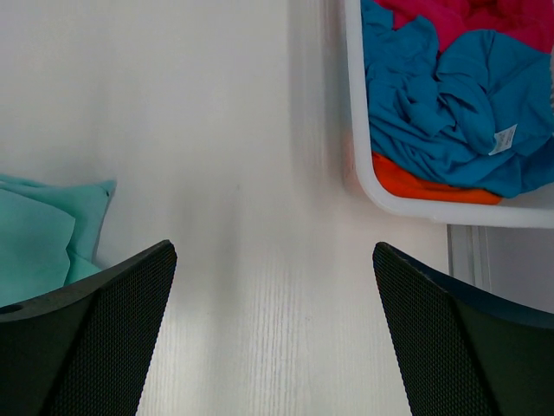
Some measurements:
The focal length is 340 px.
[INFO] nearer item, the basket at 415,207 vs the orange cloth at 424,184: the basket
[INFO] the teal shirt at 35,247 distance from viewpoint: 10 in
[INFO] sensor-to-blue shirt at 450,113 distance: 13 in
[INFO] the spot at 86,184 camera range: 12 in
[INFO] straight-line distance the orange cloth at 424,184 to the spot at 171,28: 12 in
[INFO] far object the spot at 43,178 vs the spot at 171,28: the spot at 171,28
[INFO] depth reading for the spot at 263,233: 13 in
